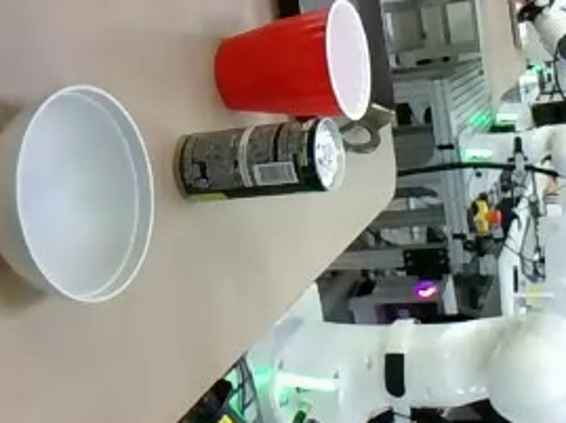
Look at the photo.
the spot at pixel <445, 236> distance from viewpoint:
2.97 m
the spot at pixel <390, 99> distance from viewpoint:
1.00 m
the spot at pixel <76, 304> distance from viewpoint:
0.45 m
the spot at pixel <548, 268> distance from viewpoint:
3.16 m
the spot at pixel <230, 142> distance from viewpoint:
0.53 m
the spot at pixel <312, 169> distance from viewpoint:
0.51 m
